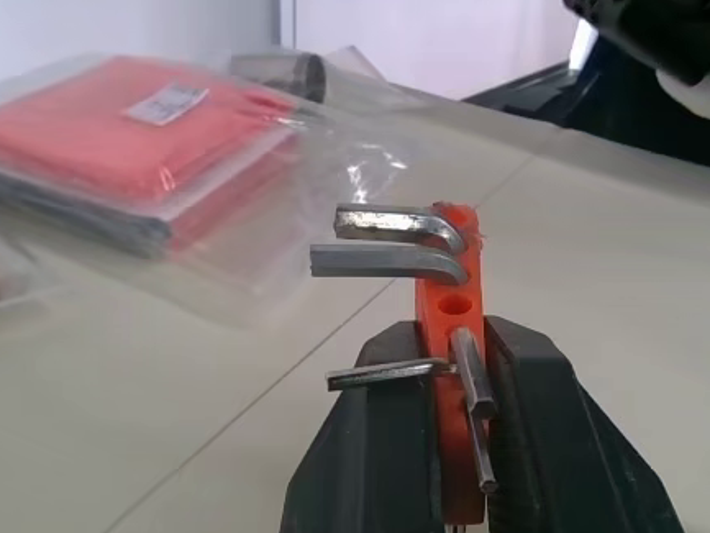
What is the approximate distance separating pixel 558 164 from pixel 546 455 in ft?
1.964

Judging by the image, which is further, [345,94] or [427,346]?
[345,94]

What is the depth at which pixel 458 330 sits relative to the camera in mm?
82

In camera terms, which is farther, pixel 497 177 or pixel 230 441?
pixel 497 177

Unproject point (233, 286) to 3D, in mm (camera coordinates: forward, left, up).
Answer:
(409, 75, -13)

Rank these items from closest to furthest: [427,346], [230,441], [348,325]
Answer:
[427,346] < [230,441] < [348,325]

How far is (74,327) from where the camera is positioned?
1.211 ft

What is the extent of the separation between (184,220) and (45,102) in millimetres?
163

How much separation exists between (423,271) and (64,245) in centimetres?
40.5

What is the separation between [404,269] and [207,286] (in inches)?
13.33

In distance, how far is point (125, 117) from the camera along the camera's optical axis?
0.470 meters

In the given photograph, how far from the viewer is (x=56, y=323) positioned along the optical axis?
1.217 ft

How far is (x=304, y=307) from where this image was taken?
15.60 inches

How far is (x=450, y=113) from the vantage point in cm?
71.8

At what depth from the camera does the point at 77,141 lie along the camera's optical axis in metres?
0.445

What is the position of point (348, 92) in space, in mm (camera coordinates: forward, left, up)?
(728, 7, 193)

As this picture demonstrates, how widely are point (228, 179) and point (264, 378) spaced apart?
0.166m

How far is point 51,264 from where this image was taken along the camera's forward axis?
1.374ft

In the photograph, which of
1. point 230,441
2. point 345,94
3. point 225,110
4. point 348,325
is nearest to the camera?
point 230,441

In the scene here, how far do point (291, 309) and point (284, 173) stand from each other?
5.80 inches

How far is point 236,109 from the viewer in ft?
1.612

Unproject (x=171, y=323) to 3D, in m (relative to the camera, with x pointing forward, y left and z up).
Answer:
(0.377, 0.105, -0.033)

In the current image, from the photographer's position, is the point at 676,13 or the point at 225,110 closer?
the point at 676,13
